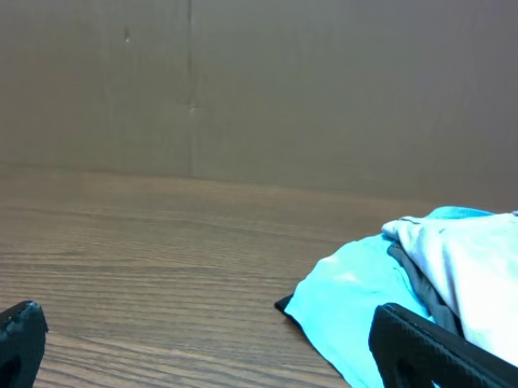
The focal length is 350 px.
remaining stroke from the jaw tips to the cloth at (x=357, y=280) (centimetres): 22.5
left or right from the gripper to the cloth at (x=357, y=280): right
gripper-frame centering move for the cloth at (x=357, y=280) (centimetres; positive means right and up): 15.7, -16.6
